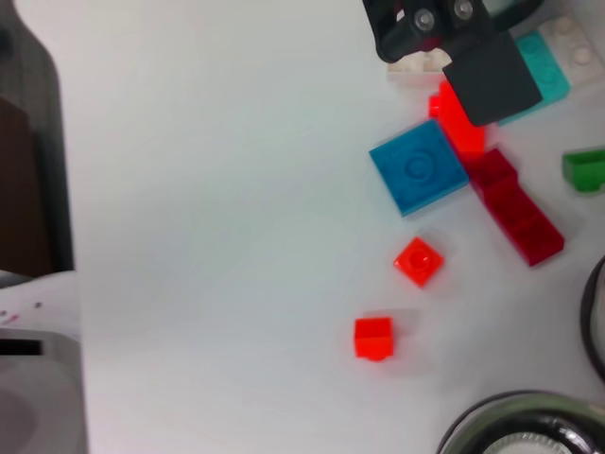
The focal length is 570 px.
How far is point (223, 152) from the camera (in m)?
0.27
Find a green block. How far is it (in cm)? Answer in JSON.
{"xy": [582, 167], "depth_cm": 23.2}
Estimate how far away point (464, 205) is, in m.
0.25
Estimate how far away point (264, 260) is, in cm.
25.8
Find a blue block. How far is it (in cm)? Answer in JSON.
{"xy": [419, 165], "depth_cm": 24.8}
